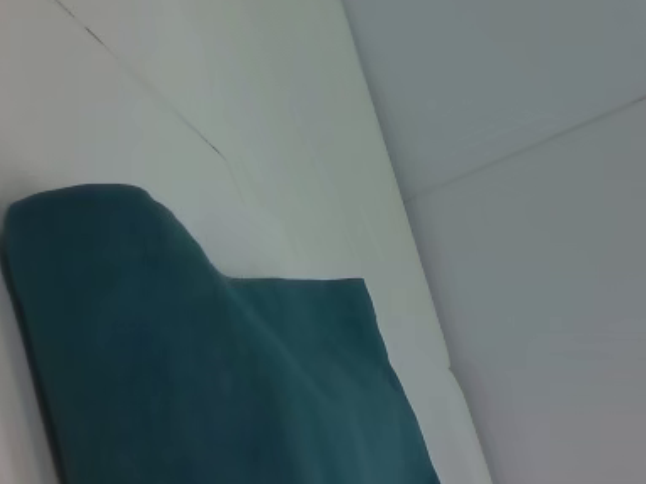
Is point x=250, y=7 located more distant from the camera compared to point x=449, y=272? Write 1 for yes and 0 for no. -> 0
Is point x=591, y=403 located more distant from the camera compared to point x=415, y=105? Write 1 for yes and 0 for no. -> 0
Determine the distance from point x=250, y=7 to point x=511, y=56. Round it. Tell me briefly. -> 14 inches or so.
